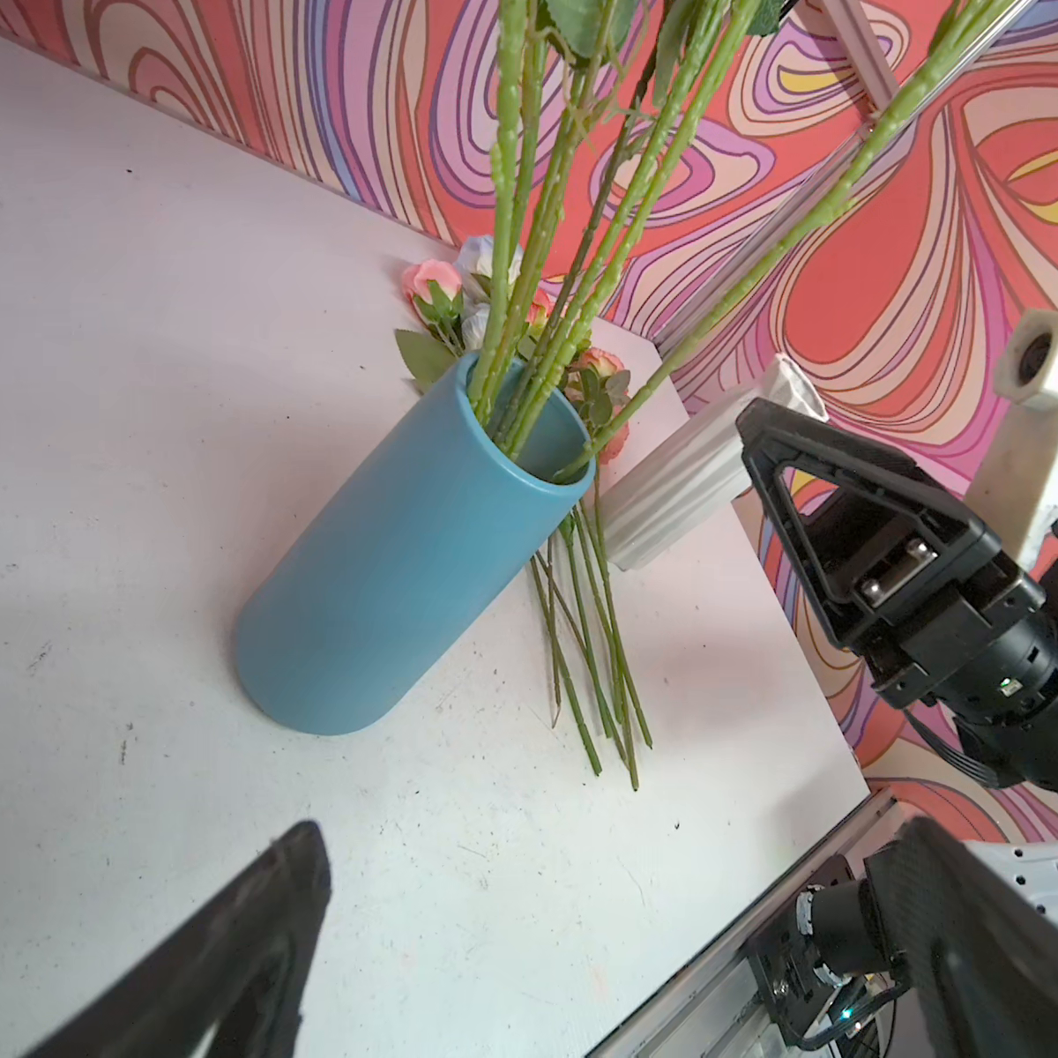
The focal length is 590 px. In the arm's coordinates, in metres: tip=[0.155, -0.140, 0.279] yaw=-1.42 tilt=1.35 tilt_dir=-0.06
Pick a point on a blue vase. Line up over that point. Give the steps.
Blue vase: at (439, 519)
Spot straight below the gripper: (142, 1038)
Error right in the image ≈ -0.008 m (measured in the arm's xy plane; from this camera angle, the point appears right of the landing spot)
Error up in the image ≈ 0.131 m
Image right, in the arm's axes = (cos(yaw), sin(yaw)) = (cos(-1.42), sin(-1.42)) = (0.150, -0.989)
Image up, in the arm's axes = (-sin(yaw), cos(yaw)) = (0.989, 0.150)
Move = error right * image right + error up * image up = -0.008 * (0.150, -0.989) + 0.131 * (0.989, 0.150) = (0.128, 0.028) m
New position = tip + move = (0.155, -0.140) + (0.128, 0.028) = (0.283, -0.112) m
Distance to move = sqrt(0.128^2 + 0.028^2) = 0.131 m
Lined up before the move (within 0.02 m)? 0.131 >= 0.02, so no
